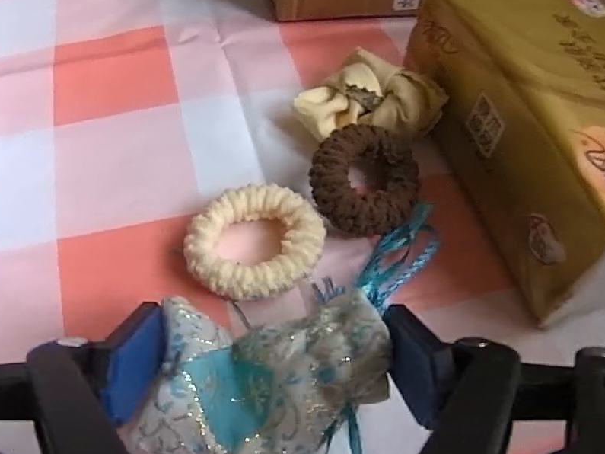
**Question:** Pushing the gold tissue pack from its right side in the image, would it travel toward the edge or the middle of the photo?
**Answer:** the middle

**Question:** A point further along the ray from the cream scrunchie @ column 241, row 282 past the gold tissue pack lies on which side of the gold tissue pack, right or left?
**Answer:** right

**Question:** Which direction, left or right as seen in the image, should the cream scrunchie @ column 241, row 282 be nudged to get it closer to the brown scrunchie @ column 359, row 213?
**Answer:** right

